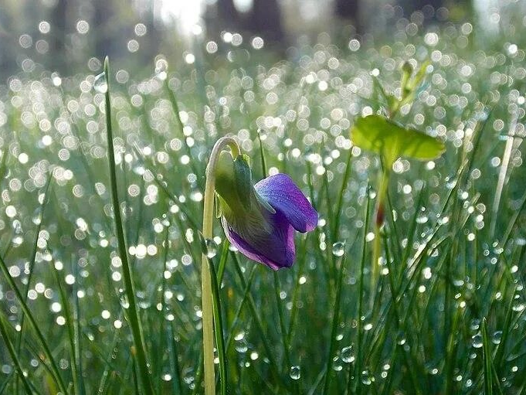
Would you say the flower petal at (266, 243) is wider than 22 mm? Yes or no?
No

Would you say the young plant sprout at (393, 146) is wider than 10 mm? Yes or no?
Yes

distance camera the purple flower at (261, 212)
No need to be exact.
Around 19 cm

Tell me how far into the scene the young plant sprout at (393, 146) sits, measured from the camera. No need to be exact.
Around 24 cm

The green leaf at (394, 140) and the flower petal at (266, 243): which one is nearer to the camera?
The flower petal

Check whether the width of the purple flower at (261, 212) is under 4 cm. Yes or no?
Yes

